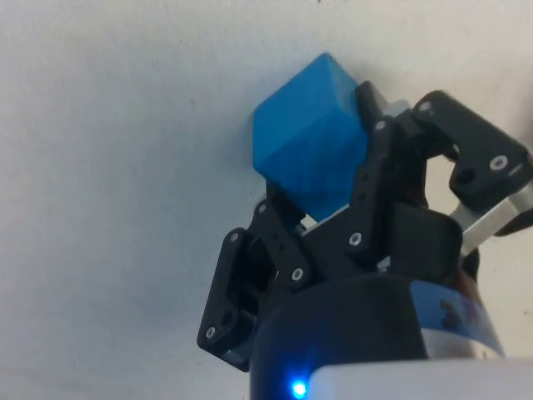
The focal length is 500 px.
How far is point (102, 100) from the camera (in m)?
0.26
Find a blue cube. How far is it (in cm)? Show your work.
Pixel: (310, 137)
Edge pixels: (274, 182), (355, 104)
Apparent size = sqrt((355 - 274)^2 + (182 - 104)^2) = 112 px
Real size: about 5.0 cm
Depth = focal length * real size / apparent size = 500 * 5.0 / 112 = 22.3 cm
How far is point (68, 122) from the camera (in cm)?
27.2
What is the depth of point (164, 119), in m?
0.27
